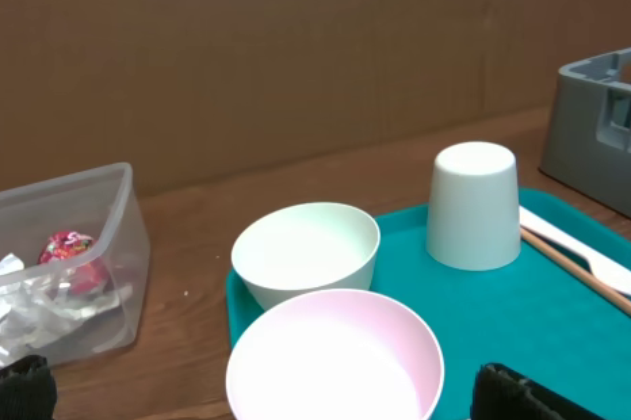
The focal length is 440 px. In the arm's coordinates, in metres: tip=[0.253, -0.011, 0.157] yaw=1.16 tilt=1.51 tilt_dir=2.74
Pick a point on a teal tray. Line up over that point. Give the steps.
Teal tray: pixel (515, 316)
Spot straight below the gripper: below the image
Offset right in the image: about 0.147 m
Offset up in the image: about 0.166 m
Image right, in the arm's axes = (cos(yaw), sin(yaw)) = (cos(1.16), sin(1.16)) = (0.399, 0.917)
Image up, in the arm's axes = (-sin(yaw), cos(yaw)) = (-0.917, 0.399)
Move = offset right * image right + offset up * image up = 0.147 * (0.399, 0.917) + 0.166 * (-0.917, 0.399) = (-0.094, 0.201) m
Goal = tip + move = (0.253, -0.011) + (-0.094, 0.201) = (0.159, 0.190) m
Length of the move = sqrt((-0.094)^2 + 0.201^2) = 0.222 m
Already lined up (within 0.02 m)? 0.222 >= 0.02, so no
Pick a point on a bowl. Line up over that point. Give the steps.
Bowl: pixel (335, 377)
Spot straight below the gripper: below the image
Offset right in the image: about 0.017 m
Offset up in the image: about 0.129 m
Image right, in the arm's axes = (cos(yaw), sin(yaw)) = (cos(1.16), sin(1.16)) = (0.399, 0.917)
Image up, in the arm's axes = (-sin(yaw), cos(yaw)) = (-0.917, 0.399)
Move = offset right * image right + offset up * image up = 0.017 * (0.399, 0.917) + 0.129 * (-0.917, 0.399) = (-0.112, 0.067) m
Goal = tip + move = (0.253, -0.011) + (-0.112, 0.067) = (0.141, 0.056) m
Length of the move = sqrt((-0.112)^2 + 0.067^2) = 0.131 m
Already lined up (within 0.02 m)? 0.131 >= 0.02, so no
